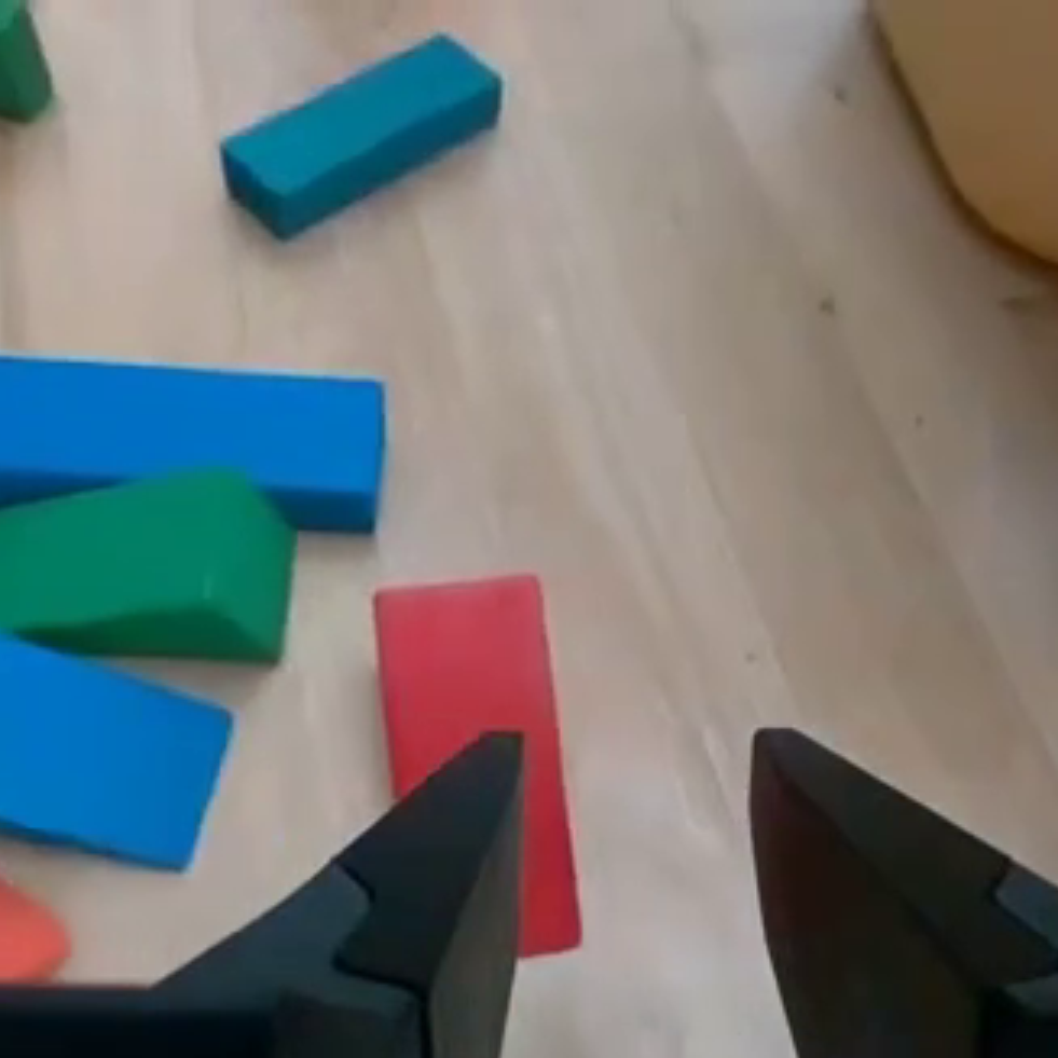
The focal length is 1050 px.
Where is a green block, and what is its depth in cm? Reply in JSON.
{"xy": [137, 567], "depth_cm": 18.8}
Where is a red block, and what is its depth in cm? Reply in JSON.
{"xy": [461, 629], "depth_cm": 18.1}
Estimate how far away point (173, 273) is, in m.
0.244
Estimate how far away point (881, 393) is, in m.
0.246
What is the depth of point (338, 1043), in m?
0.045
